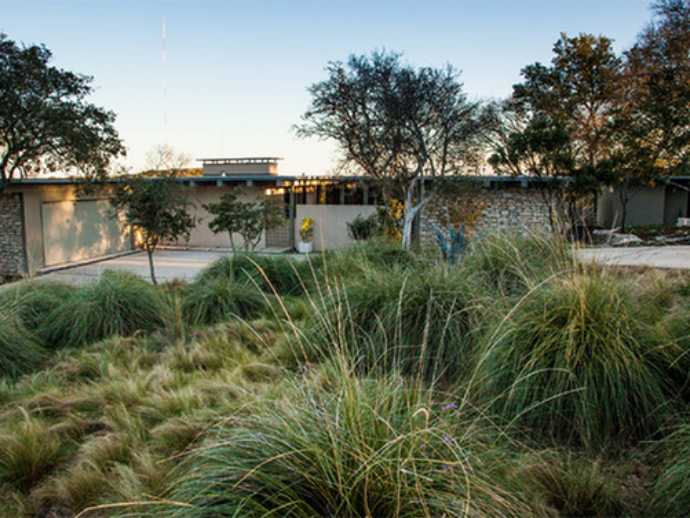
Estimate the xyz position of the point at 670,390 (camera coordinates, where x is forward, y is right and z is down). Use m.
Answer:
(3.26, 2.02, 0.82)

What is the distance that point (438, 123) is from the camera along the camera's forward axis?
49.9 ft

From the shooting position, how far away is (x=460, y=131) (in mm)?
15293

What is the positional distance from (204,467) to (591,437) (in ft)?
7.27

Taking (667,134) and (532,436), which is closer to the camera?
(532,436)

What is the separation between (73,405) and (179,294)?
4.53m

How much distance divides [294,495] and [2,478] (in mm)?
1995

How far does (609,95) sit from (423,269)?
23786mm

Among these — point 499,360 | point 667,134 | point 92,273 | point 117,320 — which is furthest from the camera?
point 667,134

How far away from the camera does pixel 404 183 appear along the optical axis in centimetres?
1680

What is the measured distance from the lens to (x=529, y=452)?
2.88 metres

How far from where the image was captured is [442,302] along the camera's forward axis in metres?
4.32

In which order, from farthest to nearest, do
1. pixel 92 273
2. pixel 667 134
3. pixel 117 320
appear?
pixel 667 134, pixel 92 273, pixel 117 320

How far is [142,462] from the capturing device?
2.63 metres

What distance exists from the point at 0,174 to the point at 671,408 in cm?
1882

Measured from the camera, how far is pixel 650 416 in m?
3.10

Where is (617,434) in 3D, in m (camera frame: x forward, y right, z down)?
(3.03, 1.59, 1.02)

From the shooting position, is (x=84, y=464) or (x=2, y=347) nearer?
(x=84, y=464)

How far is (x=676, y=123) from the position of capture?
1811 centimetres

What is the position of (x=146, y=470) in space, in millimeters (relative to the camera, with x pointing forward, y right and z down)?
(2554, -1025, 1092)

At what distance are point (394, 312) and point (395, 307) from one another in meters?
0.06

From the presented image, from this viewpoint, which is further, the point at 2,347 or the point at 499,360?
the point at 2,347

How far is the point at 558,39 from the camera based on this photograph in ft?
85.9
